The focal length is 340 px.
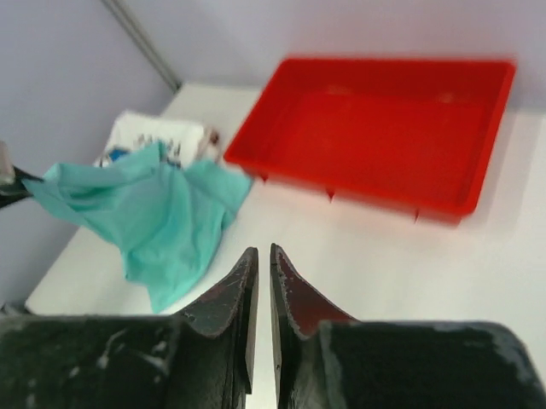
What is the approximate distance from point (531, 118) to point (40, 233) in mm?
1046

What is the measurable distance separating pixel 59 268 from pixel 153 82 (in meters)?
0.564

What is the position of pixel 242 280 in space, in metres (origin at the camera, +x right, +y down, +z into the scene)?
(-0.009, 0.022, 0.100)

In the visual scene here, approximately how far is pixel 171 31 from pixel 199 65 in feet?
0.347

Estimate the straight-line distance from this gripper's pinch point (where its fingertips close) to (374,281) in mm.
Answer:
395

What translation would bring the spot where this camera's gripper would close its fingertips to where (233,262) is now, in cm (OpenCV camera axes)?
(-6.7, 7.9, 45.1)

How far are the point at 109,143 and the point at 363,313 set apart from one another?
680 mm

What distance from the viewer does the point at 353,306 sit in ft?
1.619

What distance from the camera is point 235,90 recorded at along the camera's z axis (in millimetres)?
860

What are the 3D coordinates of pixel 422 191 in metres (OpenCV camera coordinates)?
(0.242, -0.026, 0.538)

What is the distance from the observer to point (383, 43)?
0.600m

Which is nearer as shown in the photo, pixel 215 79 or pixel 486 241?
pixel 486 241

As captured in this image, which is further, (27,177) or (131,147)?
(131,147)

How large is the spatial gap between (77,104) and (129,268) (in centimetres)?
47.6

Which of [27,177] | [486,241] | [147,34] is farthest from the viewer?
[147,34]

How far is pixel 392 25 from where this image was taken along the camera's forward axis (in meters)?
0.562

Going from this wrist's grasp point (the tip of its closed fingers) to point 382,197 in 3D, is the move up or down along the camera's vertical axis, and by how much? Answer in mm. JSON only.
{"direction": "up", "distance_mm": 35}

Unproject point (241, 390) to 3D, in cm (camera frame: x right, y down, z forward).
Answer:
(-0.6, 3.5, 6.3)

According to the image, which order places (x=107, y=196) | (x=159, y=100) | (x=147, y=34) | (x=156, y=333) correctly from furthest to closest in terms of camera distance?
(x=159, y=100) → (x=147, y=34) → (x=107, y=196) → (x=156, y=333)

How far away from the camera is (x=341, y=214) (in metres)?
0.575

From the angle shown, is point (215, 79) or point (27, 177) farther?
point (215, 79)

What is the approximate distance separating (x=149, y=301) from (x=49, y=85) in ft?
1.779

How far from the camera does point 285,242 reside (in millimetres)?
589

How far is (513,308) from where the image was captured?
0.421 meters

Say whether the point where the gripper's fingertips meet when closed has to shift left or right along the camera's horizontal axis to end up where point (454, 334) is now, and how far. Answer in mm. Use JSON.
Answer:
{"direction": "right", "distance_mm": 22}

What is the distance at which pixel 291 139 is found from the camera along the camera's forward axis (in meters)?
0.700

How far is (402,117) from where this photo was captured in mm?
624
